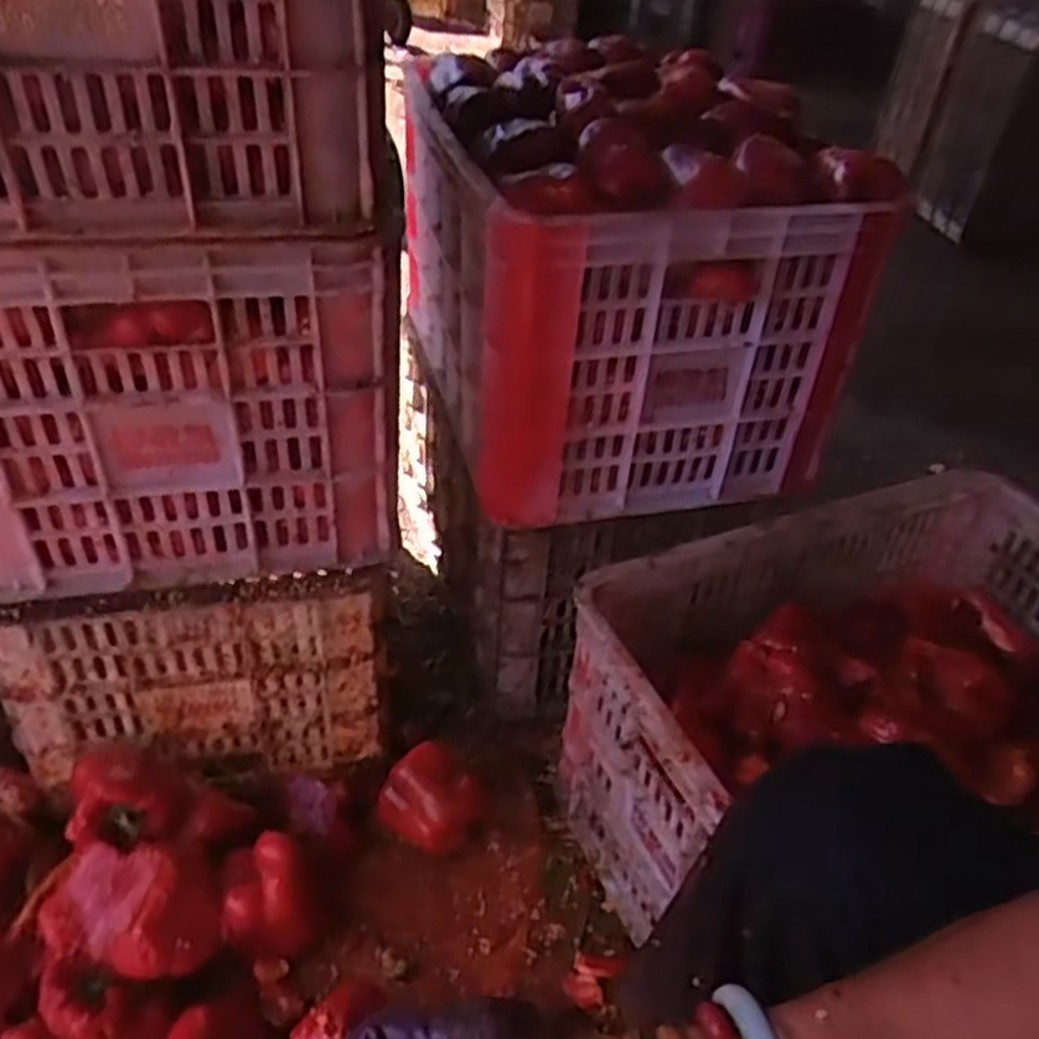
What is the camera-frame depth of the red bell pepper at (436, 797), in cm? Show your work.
Opposite edges: (451, 751), (399, 838)
Actual span across the line of sight: about 10.3 cm
Span in pixels = sqrt((451 - 399)^2 + (838 - 751)^2) = 101 px
Focal length: about 880 px
Distance from the camera = focal length * actual span / span in pixels = 880 * 10.3 / 101 = 89.7 cm
